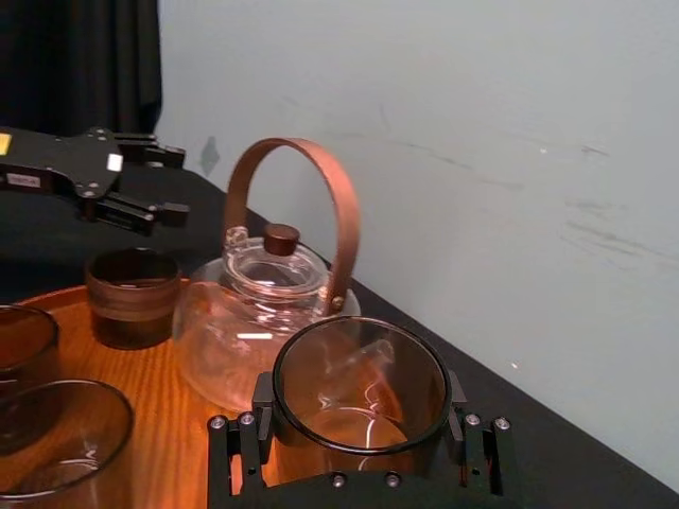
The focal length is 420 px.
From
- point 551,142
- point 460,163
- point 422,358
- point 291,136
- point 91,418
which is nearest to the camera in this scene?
point 422,358

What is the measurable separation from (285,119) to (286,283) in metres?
0.400

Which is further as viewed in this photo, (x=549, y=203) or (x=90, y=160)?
(x=549, y=203)

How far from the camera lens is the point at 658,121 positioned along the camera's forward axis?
30.0 cm

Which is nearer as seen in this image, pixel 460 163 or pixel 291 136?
pixel 460 163

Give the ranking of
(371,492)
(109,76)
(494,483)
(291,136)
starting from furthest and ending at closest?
(109,76) → (291,136) → (494,483) → (371,492)

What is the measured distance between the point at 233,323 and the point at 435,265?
0.826 feet

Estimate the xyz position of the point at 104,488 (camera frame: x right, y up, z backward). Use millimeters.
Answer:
(-105, -101, -183)

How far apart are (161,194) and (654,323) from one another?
66.8cm

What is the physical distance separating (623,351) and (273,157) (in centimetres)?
51.8

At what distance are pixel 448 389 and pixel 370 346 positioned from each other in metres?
0.042

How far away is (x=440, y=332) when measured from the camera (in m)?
0.463

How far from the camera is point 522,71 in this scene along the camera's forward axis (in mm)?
363

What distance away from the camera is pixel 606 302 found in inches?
13.41

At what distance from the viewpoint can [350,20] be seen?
0.498 m

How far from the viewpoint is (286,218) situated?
0.647 m

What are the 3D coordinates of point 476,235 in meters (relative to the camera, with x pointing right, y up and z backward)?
(0.135, 0.025, -0.417)

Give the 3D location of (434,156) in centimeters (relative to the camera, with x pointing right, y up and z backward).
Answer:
(9.8, 11.1, -44.1)

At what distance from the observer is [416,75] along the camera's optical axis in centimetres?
44.3

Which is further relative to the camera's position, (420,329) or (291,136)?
(291,136)

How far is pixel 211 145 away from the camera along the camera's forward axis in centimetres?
79.2

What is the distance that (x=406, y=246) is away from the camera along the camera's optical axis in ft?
1.588

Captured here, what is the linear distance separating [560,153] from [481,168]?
0.074 metres
